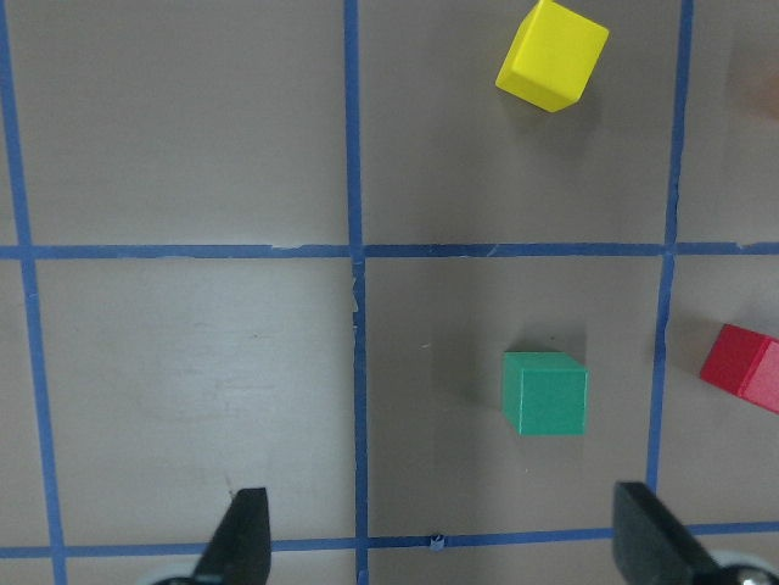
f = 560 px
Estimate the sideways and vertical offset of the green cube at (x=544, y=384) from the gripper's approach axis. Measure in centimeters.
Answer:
Right by 9.2 cm, down by 3.2 cm
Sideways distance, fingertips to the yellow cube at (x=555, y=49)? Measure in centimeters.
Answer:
Right by 9.0 cm
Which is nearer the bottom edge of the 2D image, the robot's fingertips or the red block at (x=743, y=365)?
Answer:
The robot's fingertips
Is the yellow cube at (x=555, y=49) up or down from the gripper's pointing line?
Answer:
Up
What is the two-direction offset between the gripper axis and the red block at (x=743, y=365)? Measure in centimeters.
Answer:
Right by 24.4 cm, down by 2.3 cm
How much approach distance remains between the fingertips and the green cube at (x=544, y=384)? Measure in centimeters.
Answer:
Roughly 23.5 cm
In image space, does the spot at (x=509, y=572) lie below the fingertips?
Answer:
Yes
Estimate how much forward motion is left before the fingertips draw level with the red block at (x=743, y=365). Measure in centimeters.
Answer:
Roughly 25.6 cm
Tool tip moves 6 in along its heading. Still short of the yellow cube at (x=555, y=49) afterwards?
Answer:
Yes
